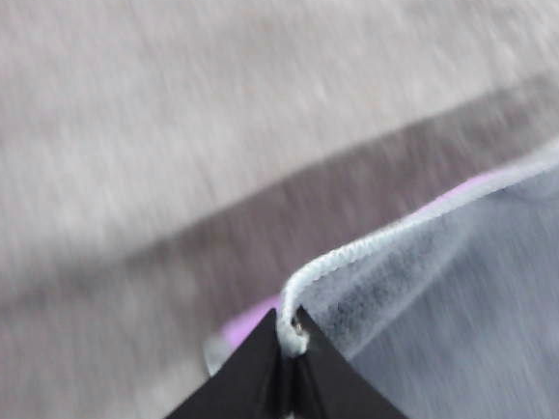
Query: Which is at less depth: the spot at pixel (400, 3) or the spot at pixel (225, 115)?
Result: The spot at pixel (225, 115).
Query: Is the spot at pixel (379, 407) or is the spot at pixel (406, 399) the farther one from the camera?
Result: The spot at pixel (406, 399).
Query: Could you estimate how far the spot at pixel (459, 296) is from the camera? A rough figure will do.
Result: 20 cm.
Query: Q: distance between the spot at pixel (400, 3) and the spot at pixel (233, 73)? A rough figure will do.
Result: 11 cm.
Query: Check: the spot at pixel (233, 394) nearer than 14 cm to camera?
Result: Yep.
